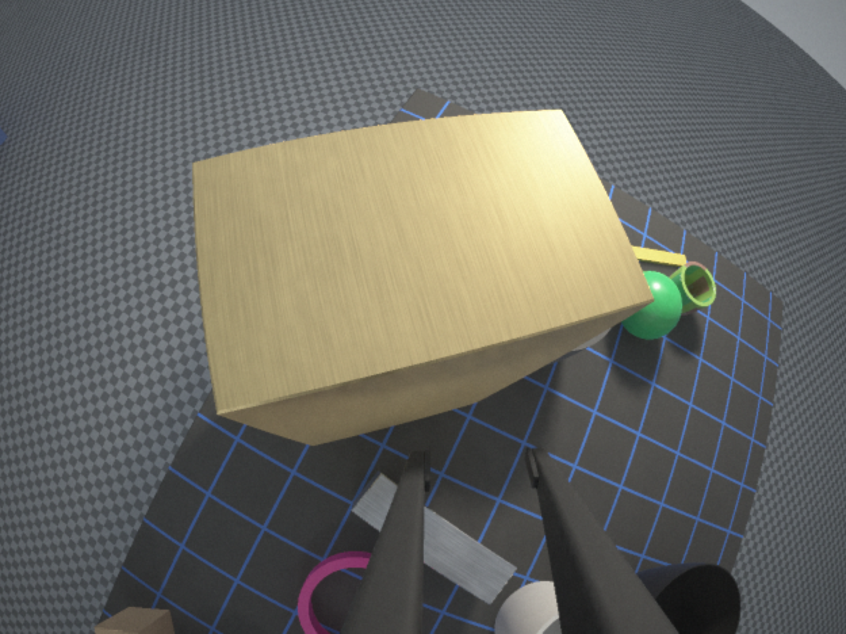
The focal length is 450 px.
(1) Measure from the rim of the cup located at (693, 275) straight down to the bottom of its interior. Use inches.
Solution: 1.5
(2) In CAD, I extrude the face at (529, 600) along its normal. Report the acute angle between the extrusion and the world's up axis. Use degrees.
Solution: 85
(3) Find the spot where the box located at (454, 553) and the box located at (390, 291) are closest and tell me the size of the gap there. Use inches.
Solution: 1.3
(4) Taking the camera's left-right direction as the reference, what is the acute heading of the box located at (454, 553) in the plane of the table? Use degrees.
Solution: 37
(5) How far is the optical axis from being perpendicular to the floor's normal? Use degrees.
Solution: 70
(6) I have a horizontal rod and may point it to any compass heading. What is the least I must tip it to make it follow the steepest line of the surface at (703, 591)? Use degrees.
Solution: 76
